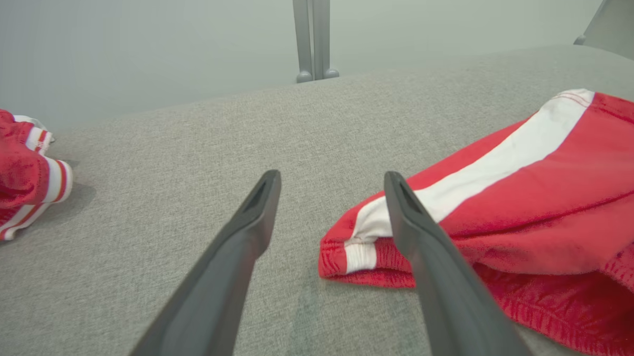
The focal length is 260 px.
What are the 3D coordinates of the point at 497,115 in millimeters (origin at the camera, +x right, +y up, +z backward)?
(191, 66, -261)

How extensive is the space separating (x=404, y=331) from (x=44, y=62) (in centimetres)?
72.2

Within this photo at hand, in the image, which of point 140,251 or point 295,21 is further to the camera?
point 295,21

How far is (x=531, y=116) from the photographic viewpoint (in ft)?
0.81

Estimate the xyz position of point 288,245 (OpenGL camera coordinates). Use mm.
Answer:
(-19, -45, -175)

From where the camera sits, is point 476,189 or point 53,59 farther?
point 53,59

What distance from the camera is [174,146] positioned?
25.3 centimetres

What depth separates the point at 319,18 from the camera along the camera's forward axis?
553mm

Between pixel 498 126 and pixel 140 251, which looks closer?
pixel 140 251

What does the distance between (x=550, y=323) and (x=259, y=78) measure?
63.9cm

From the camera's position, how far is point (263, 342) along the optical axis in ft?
0.46

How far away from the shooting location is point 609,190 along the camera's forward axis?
12.1 cm

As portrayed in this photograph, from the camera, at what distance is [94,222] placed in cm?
19.6

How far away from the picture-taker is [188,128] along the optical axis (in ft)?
0.90

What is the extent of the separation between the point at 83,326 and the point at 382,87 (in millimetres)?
344

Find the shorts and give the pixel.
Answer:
(540,204)

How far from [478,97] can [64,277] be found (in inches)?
15.98

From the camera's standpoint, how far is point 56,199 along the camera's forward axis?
7.44 inches
